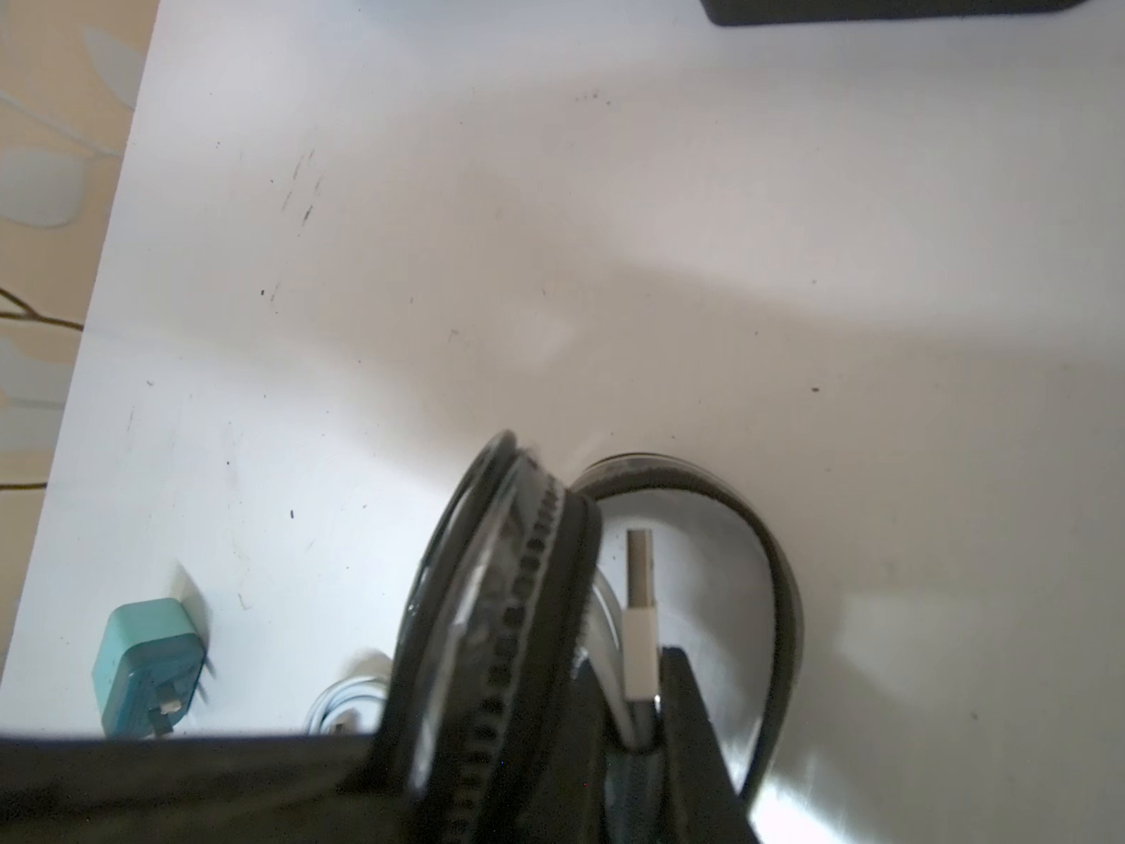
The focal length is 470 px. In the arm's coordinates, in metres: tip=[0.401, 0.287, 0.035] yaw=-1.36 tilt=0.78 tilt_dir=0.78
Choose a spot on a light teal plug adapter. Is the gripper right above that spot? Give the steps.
Light teal plug adapter: at (148, 663)
Going straight down, the gripper lands at: (632, 677)
Gap right in the picture ≈ -0.250 m
Gap up in the picture ≈ -0.035 m, after correcting for the viewing angle (in raw pixels, the point is above the landing spot)
Picture right, in the arm's axes = (cos(yaw), sin(yaw)) = (cos(-1.36), sin(-1.36)) = (0.209, -0.978)
Picture up, in the arm's axes = (-sin(yaw), cos(yaw)) = (0.978, 0.209)
Move = gap right × picture right + gap up × picture up = -0.250 × (0.209, -0.978) + (-0.035) × (0.978, 0.209) = (-0.086, 0.237) m
New position = tip + move = (0.401, 0.287) + (-0.086, 0.237) = (0.315, 0.524) m
Distance to move = √((-0.086)² + 0.237²) = 0.252 m
Lined up (within 0.02 m)? 0.252 ≥ 0.02, so no
